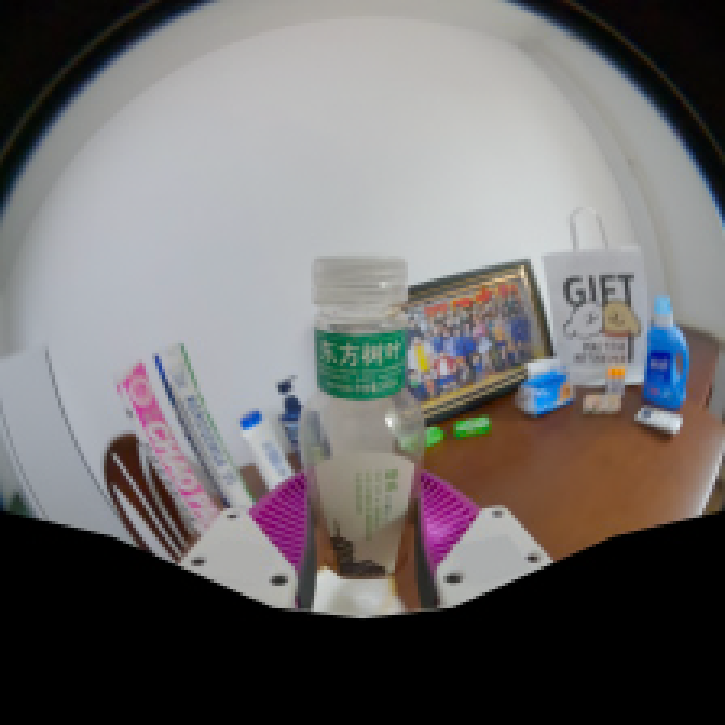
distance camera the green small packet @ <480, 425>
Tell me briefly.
Maybe 58.3 centimetres.

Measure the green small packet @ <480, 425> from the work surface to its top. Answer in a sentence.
It stands 2.4 centimetres high.

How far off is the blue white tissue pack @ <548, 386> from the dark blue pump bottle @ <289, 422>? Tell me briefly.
roughly 58.2 centimetres

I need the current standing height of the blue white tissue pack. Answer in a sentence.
I'd say 10.6 centimetres.

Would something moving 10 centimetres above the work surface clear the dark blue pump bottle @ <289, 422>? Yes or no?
no

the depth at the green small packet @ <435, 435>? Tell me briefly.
Estimated at 61.4 centimetres.

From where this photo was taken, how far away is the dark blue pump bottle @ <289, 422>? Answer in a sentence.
That's 57.4 centimetres.

